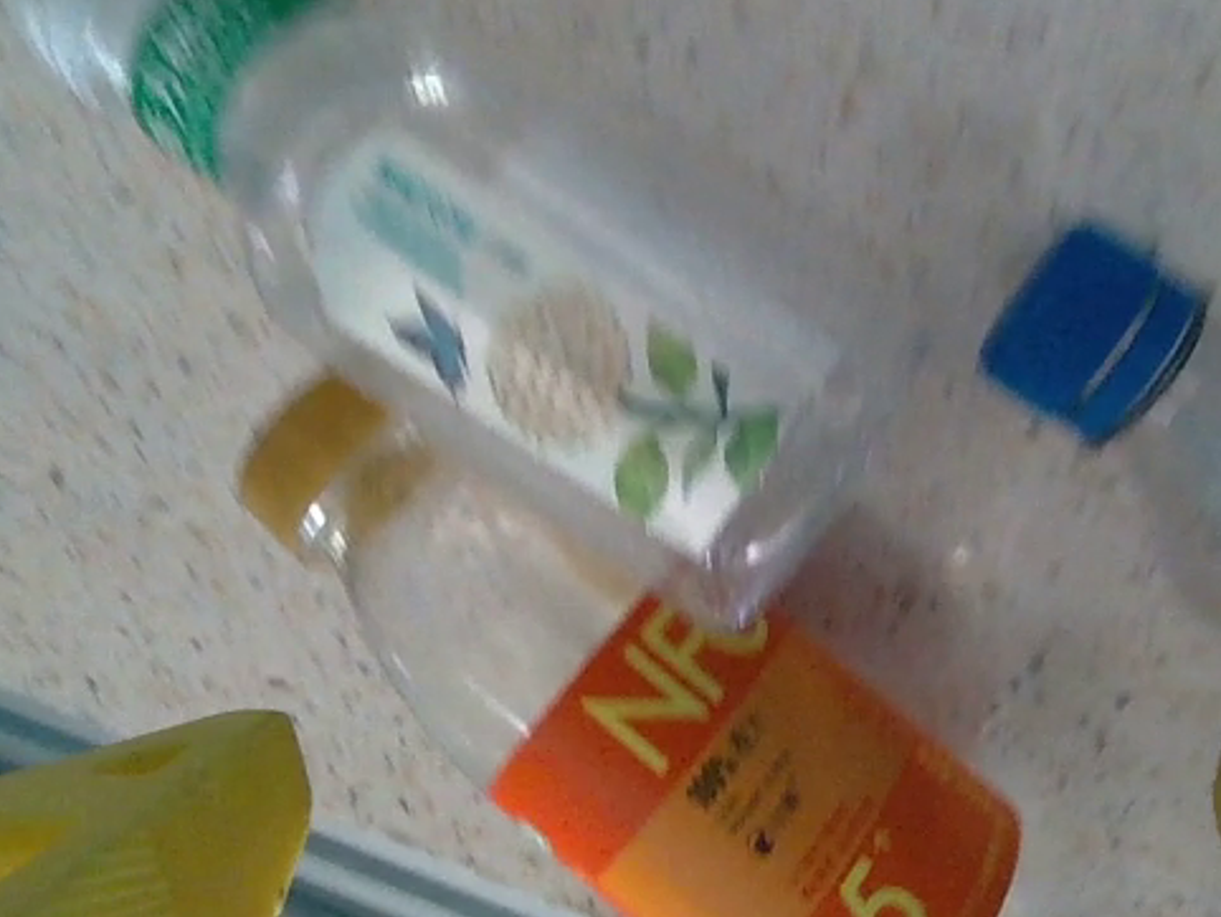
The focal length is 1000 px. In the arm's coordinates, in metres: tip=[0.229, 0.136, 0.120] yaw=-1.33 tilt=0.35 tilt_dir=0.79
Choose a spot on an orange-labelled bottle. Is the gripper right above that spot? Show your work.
Orange-labelled bottle: at (766, 799)
Spot straight below the gripper: (829, 553)
Error right in the picture ≈ -0.009 m
Error up in the picture ≈ -0.039 m
Picture right, in the arm's axes = (cos(yaw), sin(yaw)) = (cos(-1.33), sin(-1.33)) = (0.238, -0.971)
Picture up, in the arm's axes = (-sin(yaw), cos(yaw)) = (0.971, 0.238)
Move = error right * picture right + error up * picture up = -0.009 * (0.238, -0.971) + (-0.039) * (0.971, 0.238) = (-0.040, -0.001) m
Goal = tip + move = (0.229, 0.136) + (-0.040, -0.001) = (0.189, 0.135) m
Length of the move = sqrt((-0.040)^2 + (-0.001)^2) = 0.040 m
Lined up (within 0.02 m)? 0.040 >= 0.02, so no
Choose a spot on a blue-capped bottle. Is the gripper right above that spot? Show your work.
Blue-capped bottle: at (1196, 409)
Spot straight below the gripper: (829, 553)
Error right in the picture ≈ 0.063 m
Error up in the picture ≈ 0.015 m
Picture right, in the arm's axes = (cos(yaw), sin(yaw)) = (cos(-1.33), sin(-1.33)) = (0.238, -0.971)
Picture up, in the arm's axes = (-sin(yaw), cos(yaw)) = (0.971, 0.238)
Move = error right * picture right + error up * picture up = 0.063 * (0.238, -0.971) + 0.015 * (0.971, 0.238) = (0.030, -0.058) m
Goal = tip + move = (0.229, 0.136) + (0.030, -0.058) = (0.259, 0.078) m
Length of the move = sqrt(0.030^2 + (-0.058)^2) = 0.065 m
Lined up (within 0.02 m)? 0.065 >= 0.02, so no
